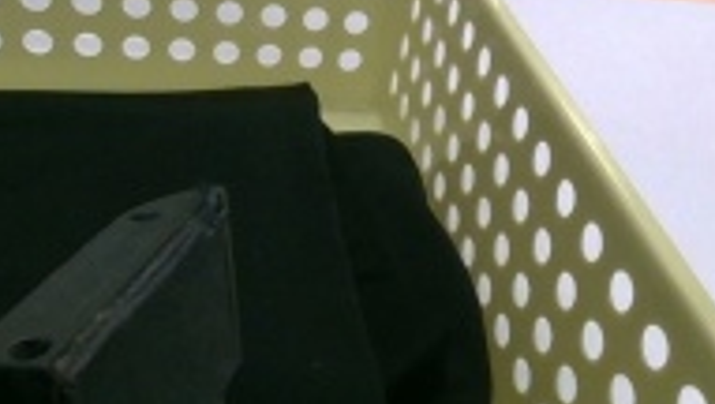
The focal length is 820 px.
(1) 110mm: is pixel (61,162) farther than that from the camera? Answer in JSON.
Solution: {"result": true}
(2) Looking at this photo, what's the depth of the basket wall at pixel (578,293)? (Unit: millimeters) Answer in JSON.
Solution: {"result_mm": 182}
(3) How far are the basket wall at pixel (578,293) and pixel (451,155) from each other? (Unit: millimeters) Answer in JSON.
Solution: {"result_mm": 81}
(4) Pixel (417,173) is how far from pixel (335,144)? (Unit: millimeters) Answer in JSON.
Solution: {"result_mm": 27}
